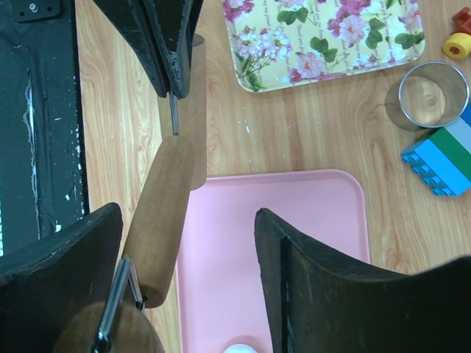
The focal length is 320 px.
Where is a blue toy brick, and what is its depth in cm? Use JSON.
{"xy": [433, 167], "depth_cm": 32.8}
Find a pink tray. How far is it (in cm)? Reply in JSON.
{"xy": [316, 198], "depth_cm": 37.1}
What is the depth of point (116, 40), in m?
0.414
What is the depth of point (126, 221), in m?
0.401
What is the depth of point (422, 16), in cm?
36.7
